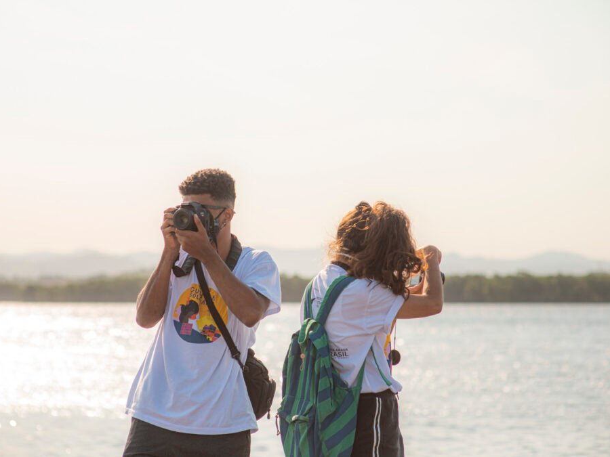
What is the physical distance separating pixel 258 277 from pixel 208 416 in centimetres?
69

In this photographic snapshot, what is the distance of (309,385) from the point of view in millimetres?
6879

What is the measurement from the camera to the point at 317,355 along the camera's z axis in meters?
6.86

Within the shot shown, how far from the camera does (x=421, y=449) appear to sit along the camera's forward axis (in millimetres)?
20601

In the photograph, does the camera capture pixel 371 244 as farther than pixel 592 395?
No

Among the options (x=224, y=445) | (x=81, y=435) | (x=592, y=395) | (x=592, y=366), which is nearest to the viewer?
(x=224, y=445)

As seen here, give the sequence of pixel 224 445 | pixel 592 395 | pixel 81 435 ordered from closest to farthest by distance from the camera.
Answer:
pixel 224 445 < pixel 81 435 < pixel 592 395

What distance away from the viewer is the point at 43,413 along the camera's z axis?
2564 centimetres

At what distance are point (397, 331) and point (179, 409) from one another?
68.0 m

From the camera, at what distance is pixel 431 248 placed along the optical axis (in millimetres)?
7249

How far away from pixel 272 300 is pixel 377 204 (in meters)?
0.59

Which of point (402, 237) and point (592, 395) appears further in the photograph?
point (592, 395)

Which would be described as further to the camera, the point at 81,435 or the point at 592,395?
the point at 592,395

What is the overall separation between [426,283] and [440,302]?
10cm

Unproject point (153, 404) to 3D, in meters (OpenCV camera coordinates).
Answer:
(-0.59, 0.69, 6.75)

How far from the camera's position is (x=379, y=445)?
6.70m

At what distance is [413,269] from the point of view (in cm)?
697

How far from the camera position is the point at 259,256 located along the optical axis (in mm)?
7257

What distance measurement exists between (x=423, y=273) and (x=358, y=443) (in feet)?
2.97

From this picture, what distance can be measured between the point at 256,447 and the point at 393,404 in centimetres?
1292

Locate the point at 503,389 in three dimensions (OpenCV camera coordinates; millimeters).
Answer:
(3974, 3223, 34457)

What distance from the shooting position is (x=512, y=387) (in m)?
35.2

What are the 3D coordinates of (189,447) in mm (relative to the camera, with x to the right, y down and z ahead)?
(-446, 848, 6654)
